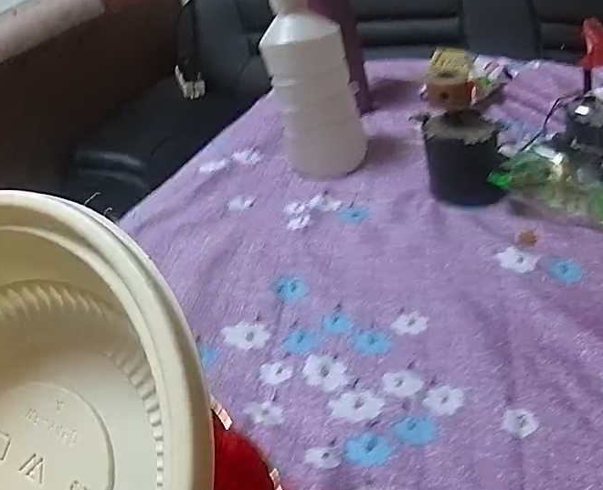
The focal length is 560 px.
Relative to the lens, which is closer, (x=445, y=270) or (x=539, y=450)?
(x=539, y=450)

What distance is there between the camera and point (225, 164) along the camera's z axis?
0.531 meters

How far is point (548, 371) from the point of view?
0.276 m

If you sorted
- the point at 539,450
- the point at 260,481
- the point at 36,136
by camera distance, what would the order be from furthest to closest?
1. the point at 36,136
2. the point at 539,450
3. the point at 260,481

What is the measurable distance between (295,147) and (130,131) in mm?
1091

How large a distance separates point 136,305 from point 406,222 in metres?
0.314

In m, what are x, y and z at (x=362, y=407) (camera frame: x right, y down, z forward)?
(0.032, 0.080, 0.276)

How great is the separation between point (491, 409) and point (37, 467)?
0.693ft

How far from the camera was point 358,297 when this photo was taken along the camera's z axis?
13.73 inches

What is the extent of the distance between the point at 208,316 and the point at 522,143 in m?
0.332

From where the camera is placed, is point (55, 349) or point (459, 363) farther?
point (459, 363)

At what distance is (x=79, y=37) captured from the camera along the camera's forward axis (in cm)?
142.1

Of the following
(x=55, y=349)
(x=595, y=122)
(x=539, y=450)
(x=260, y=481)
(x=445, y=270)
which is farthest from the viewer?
(x=595, y=122)

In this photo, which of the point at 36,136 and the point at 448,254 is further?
the point at 36,136

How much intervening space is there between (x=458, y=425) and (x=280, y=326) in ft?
0.413

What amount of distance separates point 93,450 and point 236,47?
5.324 feet

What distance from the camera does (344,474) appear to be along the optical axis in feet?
0.793

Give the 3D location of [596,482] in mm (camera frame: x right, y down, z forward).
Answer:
(142, 96, 218)

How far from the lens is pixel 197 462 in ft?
0.332

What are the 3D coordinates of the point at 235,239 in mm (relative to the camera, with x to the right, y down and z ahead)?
(-49, -4, 420)

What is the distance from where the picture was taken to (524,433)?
9.74 inches

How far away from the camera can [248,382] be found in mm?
300

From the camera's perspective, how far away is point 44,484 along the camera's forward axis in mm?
147
